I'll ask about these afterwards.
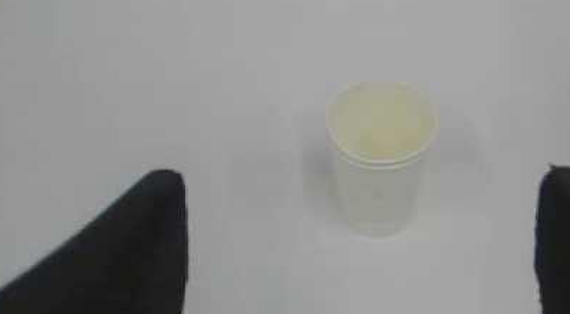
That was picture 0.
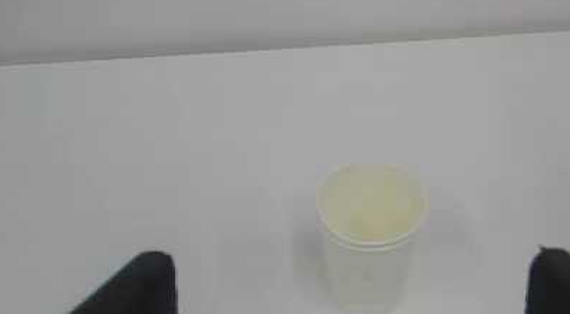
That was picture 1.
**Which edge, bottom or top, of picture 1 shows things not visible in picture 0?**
top

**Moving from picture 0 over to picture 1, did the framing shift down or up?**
up

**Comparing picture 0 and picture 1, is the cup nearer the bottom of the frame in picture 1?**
yes

